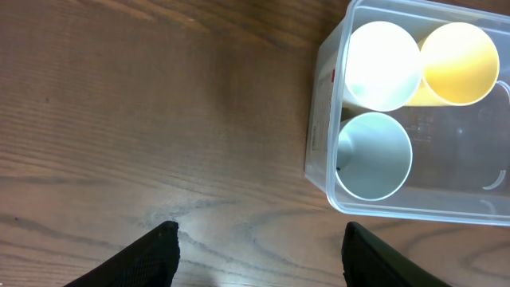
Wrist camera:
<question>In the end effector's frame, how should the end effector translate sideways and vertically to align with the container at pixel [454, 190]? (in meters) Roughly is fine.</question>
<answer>0.26 metres to the right; 0.13 metres down</answer>
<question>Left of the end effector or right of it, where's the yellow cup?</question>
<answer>right</answer>
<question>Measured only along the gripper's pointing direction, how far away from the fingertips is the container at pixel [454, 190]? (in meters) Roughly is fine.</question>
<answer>around 0.21 metres</answer>
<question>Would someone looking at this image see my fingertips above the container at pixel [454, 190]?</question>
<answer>no</answer>
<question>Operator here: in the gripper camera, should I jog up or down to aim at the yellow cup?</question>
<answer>up</answer>
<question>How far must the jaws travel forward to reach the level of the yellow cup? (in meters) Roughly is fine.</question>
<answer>around 0.19 metres</answer>
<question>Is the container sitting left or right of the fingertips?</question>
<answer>right</answer>
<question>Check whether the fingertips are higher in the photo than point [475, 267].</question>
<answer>yes</answer>
